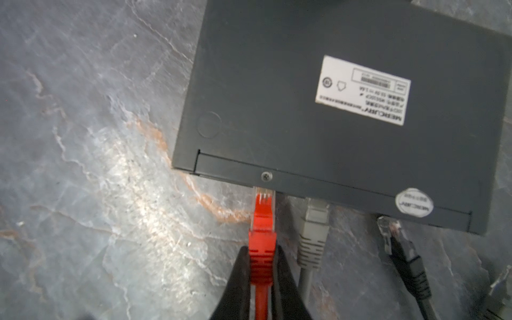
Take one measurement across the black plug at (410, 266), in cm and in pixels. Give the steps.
Real size ≈ 1.5 cm
Edges: (399, 273), (422, 260)
Size in the image = √((422 - 399)² + (273 - 260)²) = 26 px
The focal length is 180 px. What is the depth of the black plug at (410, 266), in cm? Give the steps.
Depth = focal length × real size / size in the image = 180 × 1.5 / 26 = 10.4 cm
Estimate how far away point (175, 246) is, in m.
0.102
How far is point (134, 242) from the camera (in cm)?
10.0
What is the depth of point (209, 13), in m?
0.085
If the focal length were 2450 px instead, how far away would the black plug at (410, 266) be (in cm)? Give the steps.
Depth = focal length × real size / size in the image = 2450 × 1.5 / 26 = 141.3 cm
